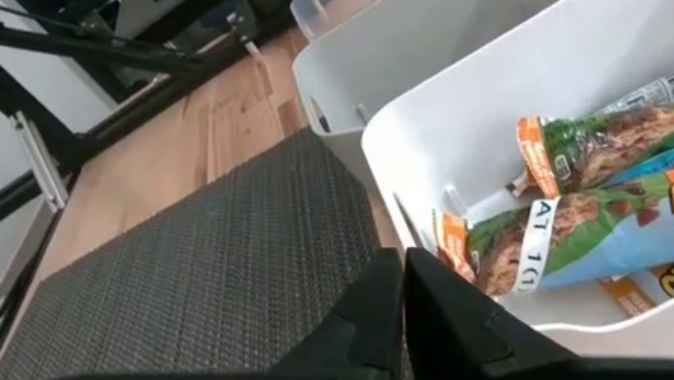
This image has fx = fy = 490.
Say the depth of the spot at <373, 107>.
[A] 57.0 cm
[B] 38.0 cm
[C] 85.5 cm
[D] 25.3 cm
B

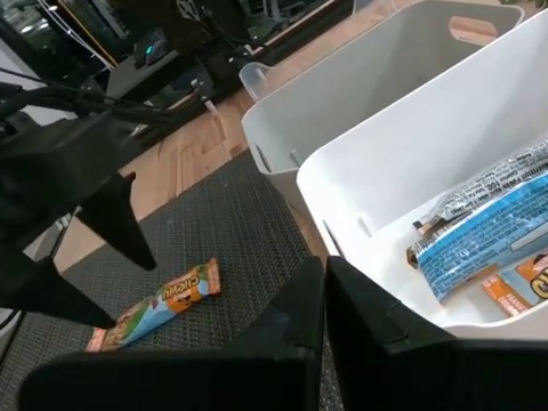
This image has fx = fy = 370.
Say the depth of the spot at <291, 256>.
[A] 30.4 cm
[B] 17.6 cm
A

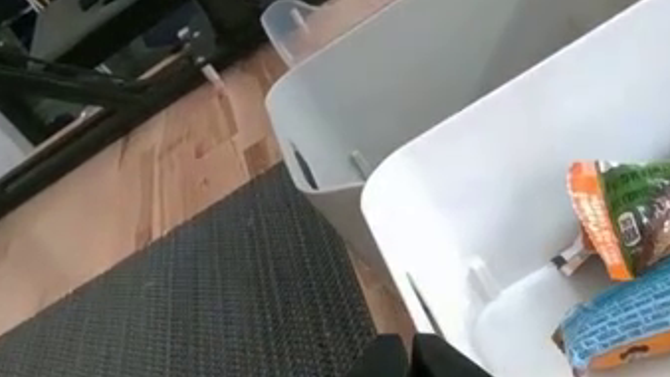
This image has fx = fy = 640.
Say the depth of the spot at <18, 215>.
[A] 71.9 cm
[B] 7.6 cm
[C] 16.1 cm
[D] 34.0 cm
A

